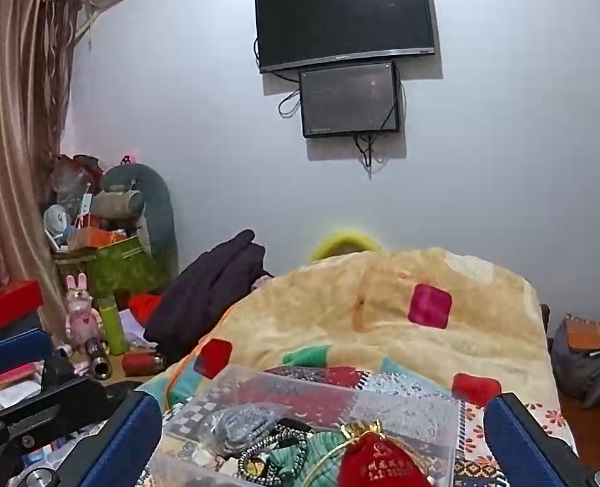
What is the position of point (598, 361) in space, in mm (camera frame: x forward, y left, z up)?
(1015, -1047, -382)

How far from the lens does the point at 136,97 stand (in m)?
1.859

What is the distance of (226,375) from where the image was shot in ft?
1.333

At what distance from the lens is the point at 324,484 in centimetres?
25.8

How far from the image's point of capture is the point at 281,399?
1.333 feet

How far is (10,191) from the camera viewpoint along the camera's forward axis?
151.4 centimetres

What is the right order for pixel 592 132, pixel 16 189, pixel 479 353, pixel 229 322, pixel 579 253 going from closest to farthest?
pixel 479 353
pixel 229 322
pixel 592 132
pixel 579 253
pixel 16 189

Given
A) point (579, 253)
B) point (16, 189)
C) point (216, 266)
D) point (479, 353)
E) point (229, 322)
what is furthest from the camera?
point (16, 189)

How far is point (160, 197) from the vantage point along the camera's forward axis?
1.828 m

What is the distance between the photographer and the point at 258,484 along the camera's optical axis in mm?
246

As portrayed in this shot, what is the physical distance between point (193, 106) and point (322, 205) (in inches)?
31.64

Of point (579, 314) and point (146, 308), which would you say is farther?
point (579, 314)

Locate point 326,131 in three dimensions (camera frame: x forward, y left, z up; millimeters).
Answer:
(1502, -102, 447)

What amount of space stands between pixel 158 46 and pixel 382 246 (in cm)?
152.2

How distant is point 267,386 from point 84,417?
30.5 centimetres

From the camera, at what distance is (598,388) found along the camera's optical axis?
997 mm

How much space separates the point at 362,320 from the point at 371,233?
35.26 inches

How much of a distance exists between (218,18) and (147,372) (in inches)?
61.97

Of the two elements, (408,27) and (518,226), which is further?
(518,226)

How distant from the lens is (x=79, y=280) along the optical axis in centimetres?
113.4

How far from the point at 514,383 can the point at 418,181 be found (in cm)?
107.1

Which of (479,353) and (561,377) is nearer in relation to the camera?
(479,353)

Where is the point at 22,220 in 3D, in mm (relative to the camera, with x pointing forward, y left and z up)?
(1567, 1380, 162)
